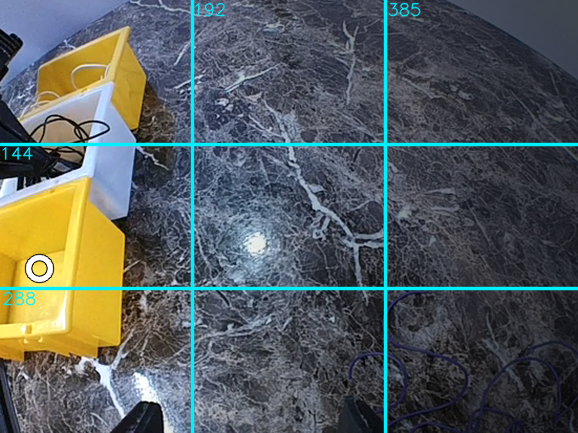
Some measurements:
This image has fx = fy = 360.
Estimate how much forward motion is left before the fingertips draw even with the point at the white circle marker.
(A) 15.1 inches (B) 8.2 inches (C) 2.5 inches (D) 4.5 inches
B
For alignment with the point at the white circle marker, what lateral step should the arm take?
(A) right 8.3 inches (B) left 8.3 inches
B
